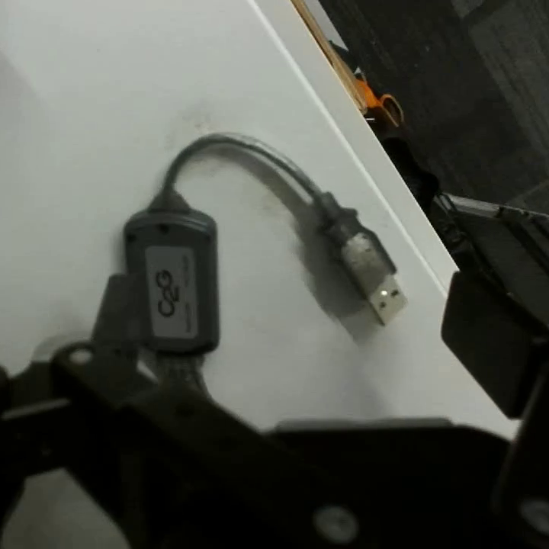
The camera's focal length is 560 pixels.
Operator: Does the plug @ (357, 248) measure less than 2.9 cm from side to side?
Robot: Yes.
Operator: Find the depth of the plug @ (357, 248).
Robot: 19.0 cm.
